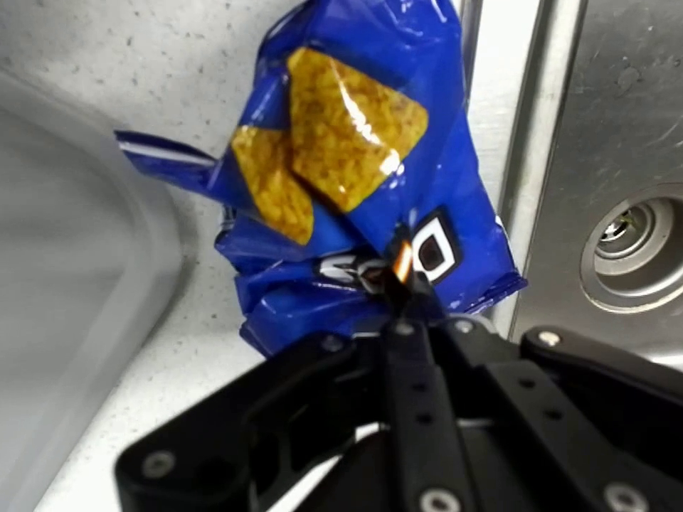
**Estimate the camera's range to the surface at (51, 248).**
21.1 centimetres

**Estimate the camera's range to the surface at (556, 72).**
21.3 centimetres

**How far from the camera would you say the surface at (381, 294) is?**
15.4 centimetres

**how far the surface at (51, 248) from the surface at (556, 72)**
21.9 centimetres

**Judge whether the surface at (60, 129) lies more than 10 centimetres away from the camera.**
Yes

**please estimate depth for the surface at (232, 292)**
23.7 centimetres

